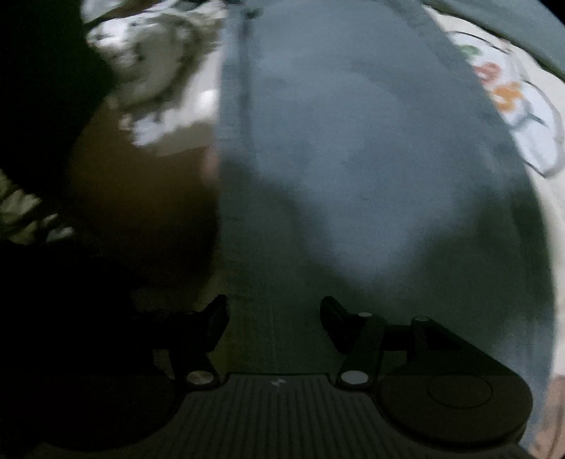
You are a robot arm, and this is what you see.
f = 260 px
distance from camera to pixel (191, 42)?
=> Pixel (191, 42) sits about 33.1 centimetres away.
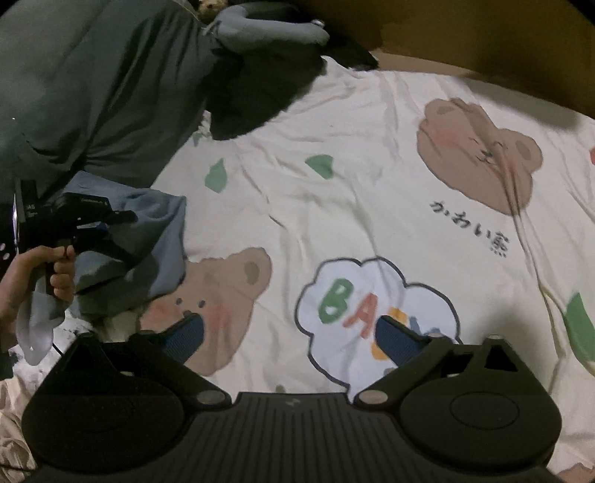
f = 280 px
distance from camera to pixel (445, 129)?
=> Pixel (445, 129) sits about 32.1 centimetres away.
